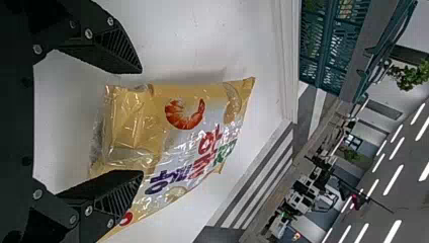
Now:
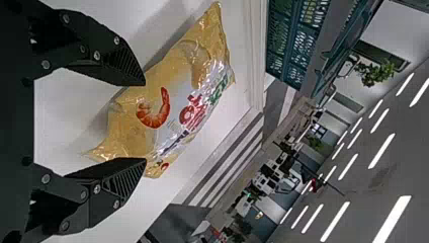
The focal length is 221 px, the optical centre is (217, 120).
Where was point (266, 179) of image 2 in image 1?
[300, 197]
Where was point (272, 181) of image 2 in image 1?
[307, 199]
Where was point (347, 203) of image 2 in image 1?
[398, 221]
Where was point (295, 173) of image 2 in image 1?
[332, 189]
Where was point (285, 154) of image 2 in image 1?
[319, 169]
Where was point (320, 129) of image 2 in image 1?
[354, 140]
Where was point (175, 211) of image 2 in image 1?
[208, 233]
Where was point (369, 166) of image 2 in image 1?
[420, 178]
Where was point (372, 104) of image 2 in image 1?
[413, 109]
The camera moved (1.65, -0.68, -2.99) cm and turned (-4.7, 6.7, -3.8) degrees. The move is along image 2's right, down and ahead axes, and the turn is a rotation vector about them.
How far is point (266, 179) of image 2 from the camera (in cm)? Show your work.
In image 1: (300, 197)
Lens distortion: small
Without the rotation = (300, 197) rotated by (4.7, -6.7, 3.8) degrees = (266, 179)
Disparity in x = 266 − 266 = 0 px, too small to triangulate
Depth ≈ 902.2 cm
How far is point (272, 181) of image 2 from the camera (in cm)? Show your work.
In image 1: (307, 199)
Lens distortion: small
Without the rotation = (307, 199) rotated by (4.7, -6.7, 3.8) degrees = (272, 181)
Disparity in x = 272 − 272 = 0 px, too small to triangulate
Depth ≈ 963.2 cm
